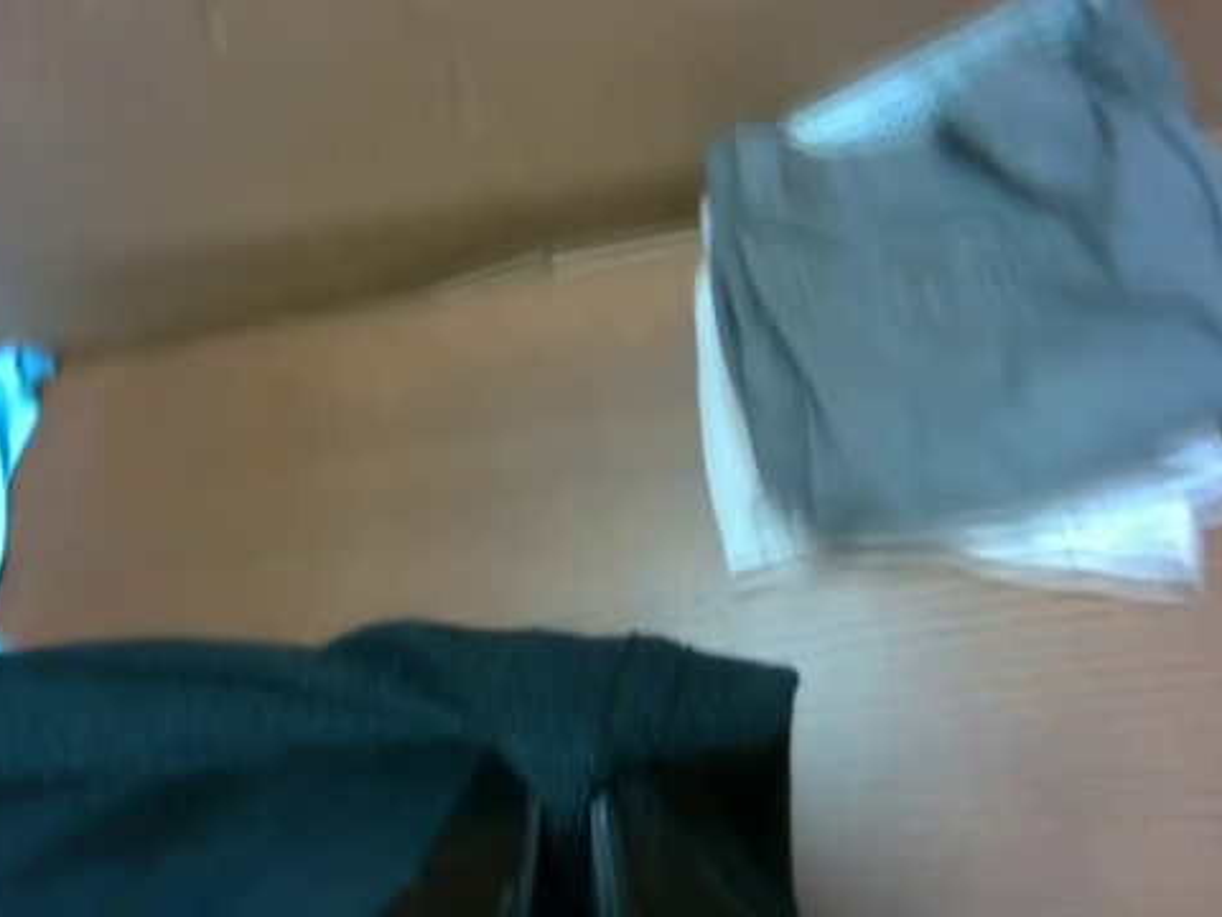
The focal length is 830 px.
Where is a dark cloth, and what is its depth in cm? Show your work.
Pixel: (1027, 294)
Opposite edges: (953, 98), (1091, 479)
Span in pixels = sqrt((1091 - 953)^2 + (479 - 98)^2) = 405 px
Actual span ≈ 22.2 cm
Depth = focal length * actual span / span in pixels = 830 * 22.2 / 405 = 45.5 cm
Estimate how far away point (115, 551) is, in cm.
63.6
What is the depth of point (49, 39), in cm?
43.1
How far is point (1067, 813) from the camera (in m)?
0.413
